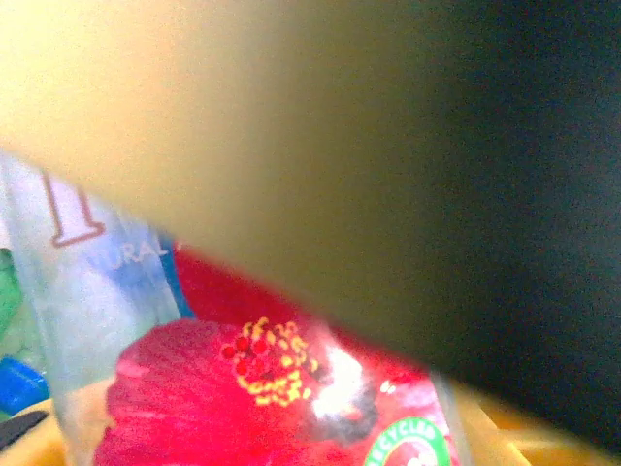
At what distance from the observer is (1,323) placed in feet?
0.659

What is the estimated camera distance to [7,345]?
20.2 centimetres

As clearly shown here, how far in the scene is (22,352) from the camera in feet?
0.658

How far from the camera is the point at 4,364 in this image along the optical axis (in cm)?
18.9

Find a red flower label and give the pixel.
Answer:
(252,387)
